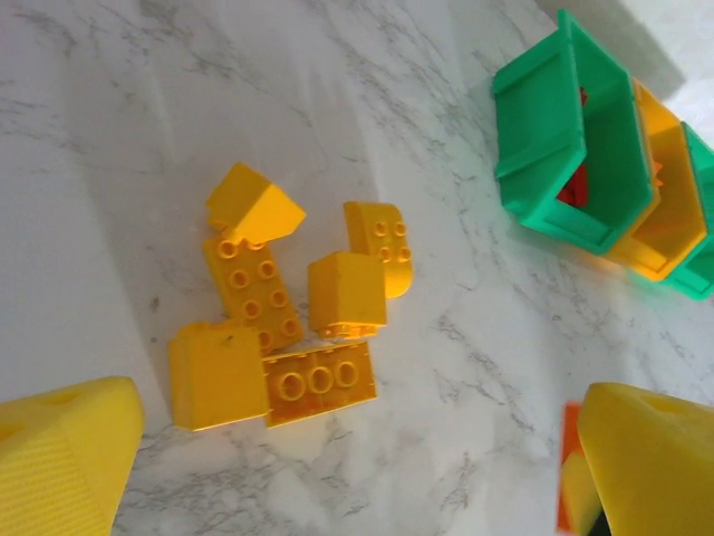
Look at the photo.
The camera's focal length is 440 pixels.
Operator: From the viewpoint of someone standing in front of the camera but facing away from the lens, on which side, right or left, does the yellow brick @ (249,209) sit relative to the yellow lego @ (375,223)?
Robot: Left
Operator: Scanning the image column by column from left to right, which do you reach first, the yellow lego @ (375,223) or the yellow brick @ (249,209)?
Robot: The yellow brick
